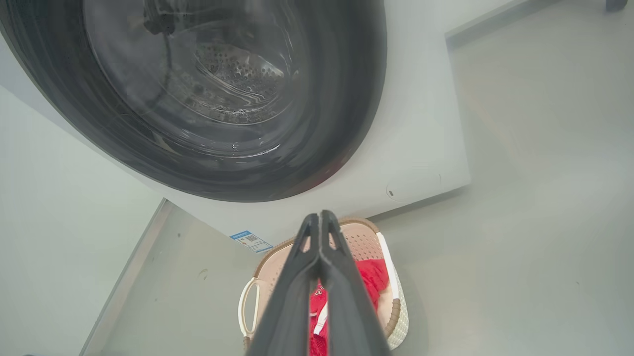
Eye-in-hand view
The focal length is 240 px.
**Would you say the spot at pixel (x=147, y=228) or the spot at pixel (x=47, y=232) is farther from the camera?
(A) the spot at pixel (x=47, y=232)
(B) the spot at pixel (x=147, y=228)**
B

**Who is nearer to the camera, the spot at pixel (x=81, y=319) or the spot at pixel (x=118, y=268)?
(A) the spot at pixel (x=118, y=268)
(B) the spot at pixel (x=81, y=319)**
B

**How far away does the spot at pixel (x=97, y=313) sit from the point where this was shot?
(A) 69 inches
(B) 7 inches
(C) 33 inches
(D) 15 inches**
C

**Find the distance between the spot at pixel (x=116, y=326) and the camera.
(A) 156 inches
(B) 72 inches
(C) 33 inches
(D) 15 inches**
C

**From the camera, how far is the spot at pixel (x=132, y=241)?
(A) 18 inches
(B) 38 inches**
B

